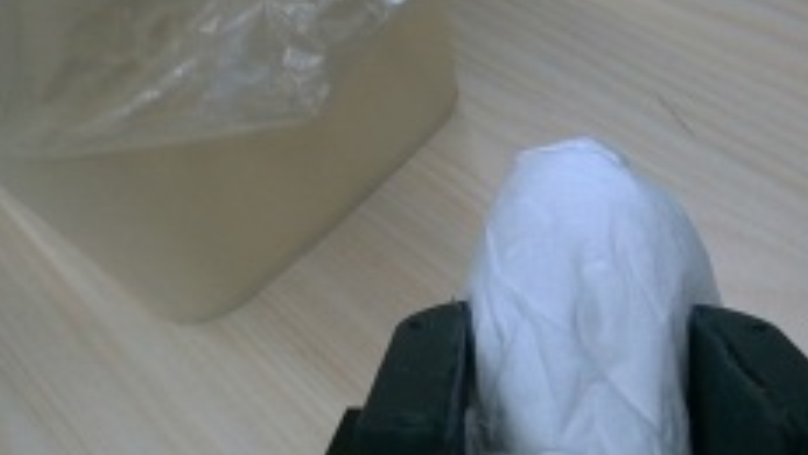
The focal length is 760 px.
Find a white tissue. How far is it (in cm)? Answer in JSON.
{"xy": [589, 281], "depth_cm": 9.4}
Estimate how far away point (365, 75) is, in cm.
23.3
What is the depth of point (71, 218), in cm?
19.8
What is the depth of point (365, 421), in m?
0.073
